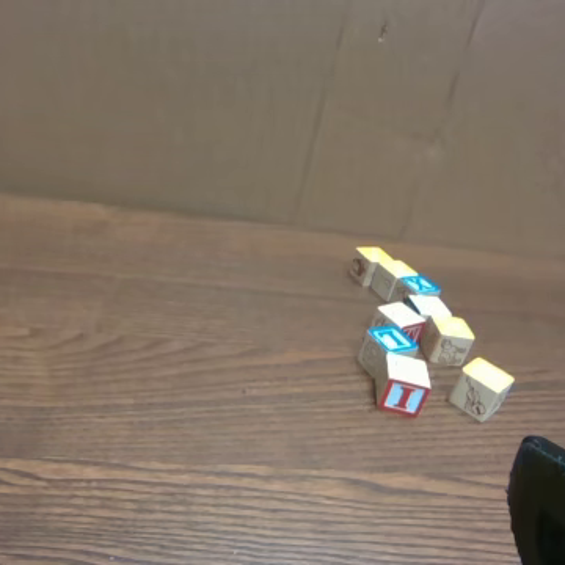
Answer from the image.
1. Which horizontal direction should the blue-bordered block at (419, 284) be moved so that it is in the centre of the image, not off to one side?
left
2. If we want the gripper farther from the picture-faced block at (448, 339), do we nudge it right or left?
left
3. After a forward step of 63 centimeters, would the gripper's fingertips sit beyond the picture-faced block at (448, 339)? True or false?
true
